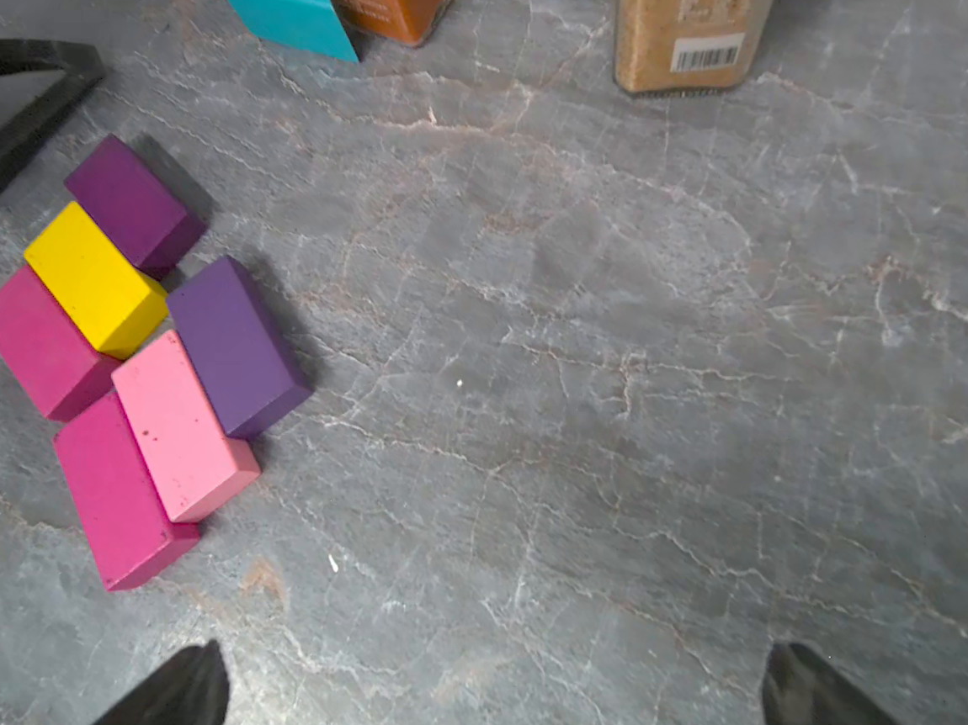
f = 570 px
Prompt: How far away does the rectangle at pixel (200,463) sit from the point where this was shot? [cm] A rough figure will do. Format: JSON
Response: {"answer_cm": 20}

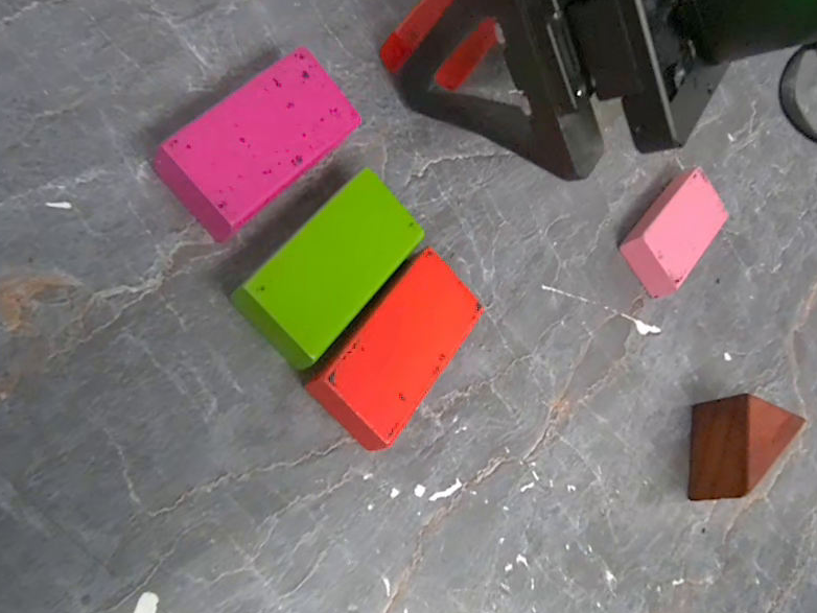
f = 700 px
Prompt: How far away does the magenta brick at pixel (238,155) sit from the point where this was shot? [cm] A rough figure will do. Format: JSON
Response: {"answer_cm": 21}

